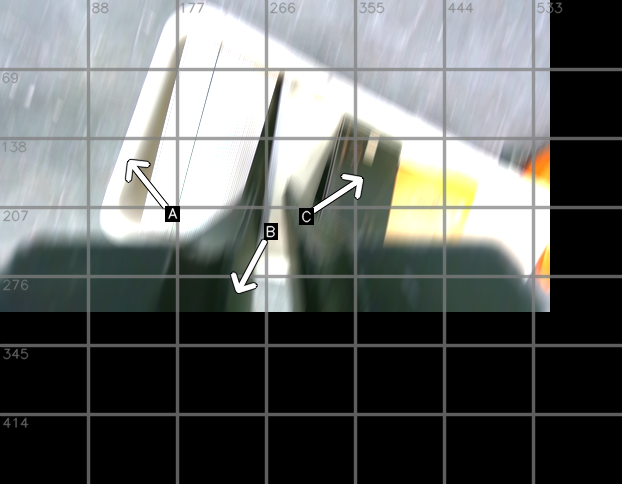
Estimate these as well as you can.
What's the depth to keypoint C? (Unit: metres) About 0.19 meters.
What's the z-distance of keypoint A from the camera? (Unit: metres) About 0.11 meters.
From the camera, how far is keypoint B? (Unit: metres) About 0.07 meters.
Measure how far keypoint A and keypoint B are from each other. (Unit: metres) About 0.07 meters.
